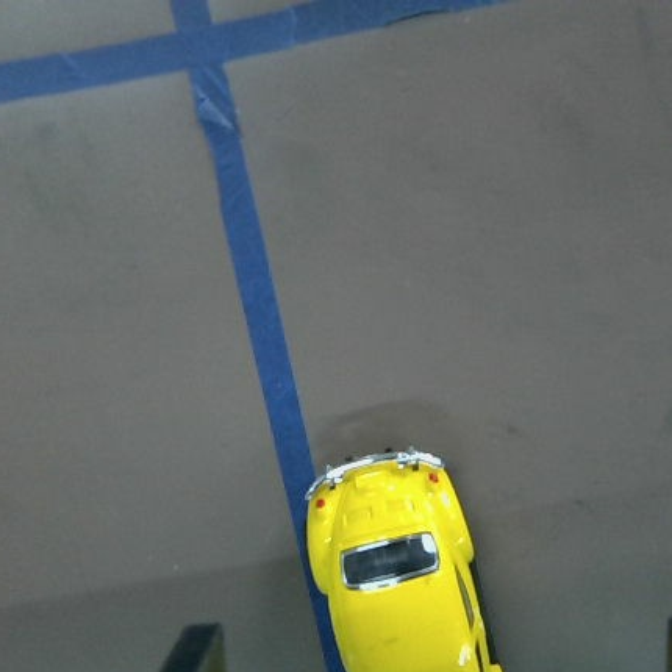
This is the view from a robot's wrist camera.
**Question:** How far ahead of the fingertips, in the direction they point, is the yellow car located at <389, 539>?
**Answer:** Roughly 3.2 cm

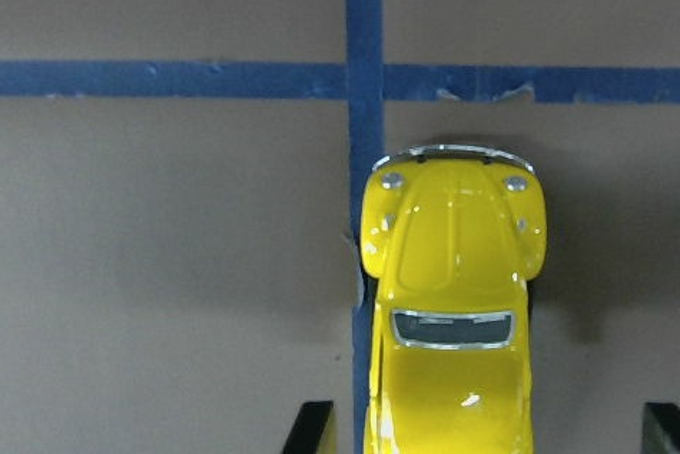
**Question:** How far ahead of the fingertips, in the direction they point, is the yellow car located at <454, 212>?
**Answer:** Roughly 1.0 cm

